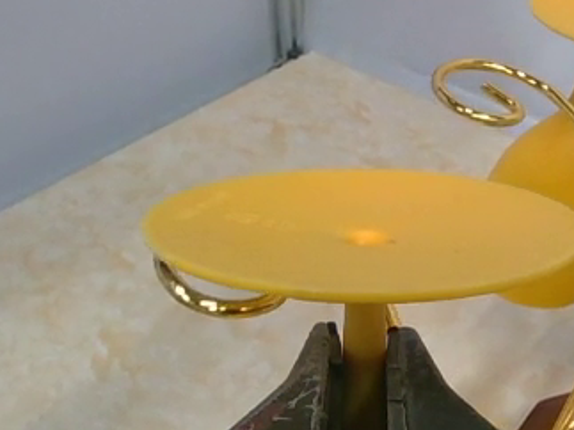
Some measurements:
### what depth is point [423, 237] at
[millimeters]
124

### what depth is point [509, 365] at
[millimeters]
483

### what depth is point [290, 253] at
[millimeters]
117

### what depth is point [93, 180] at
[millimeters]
682

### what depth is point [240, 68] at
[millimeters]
880

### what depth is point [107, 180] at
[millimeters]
681

